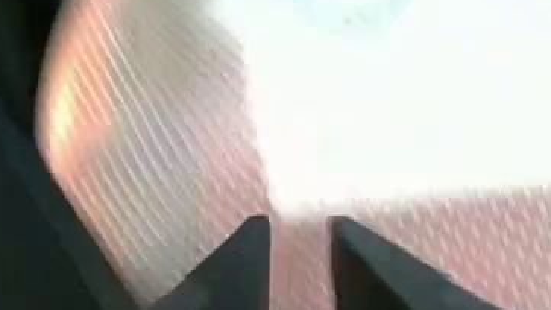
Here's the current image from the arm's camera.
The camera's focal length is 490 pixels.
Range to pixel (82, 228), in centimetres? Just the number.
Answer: 12.7
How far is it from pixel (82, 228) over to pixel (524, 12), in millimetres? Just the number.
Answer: 140
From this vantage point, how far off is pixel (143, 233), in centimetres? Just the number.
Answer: 12.7
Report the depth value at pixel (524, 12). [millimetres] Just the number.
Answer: 149
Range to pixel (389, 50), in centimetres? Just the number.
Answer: 13.9
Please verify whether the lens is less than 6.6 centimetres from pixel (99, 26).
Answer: no
